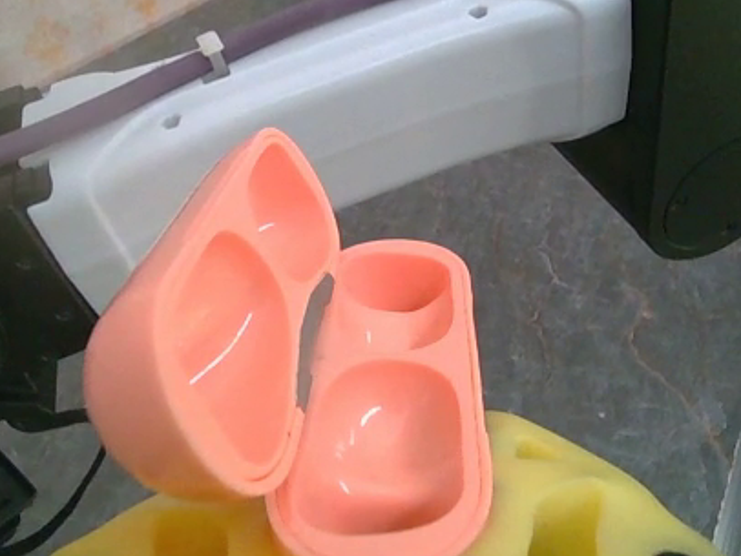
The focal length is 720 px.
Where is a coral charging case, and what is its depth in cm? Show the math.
Pixel: (373, 478)
Endpoints: (145, 261), (488, 502)
Apparent span = sqrt((488 - 145)^2 + (502 - 261)^2) = 419 px
True span ≈ 3.9 cm
Distance = focal length * true span / apparent span = 720 * 3.9 / 419 = 6.7 cm
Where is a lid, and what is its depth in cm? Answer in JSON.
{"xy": [163, 422], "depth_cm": 5.4}
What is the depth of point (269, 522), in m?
0.07
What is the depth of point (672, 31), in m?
0.20
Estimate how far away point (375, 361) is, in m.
0.08
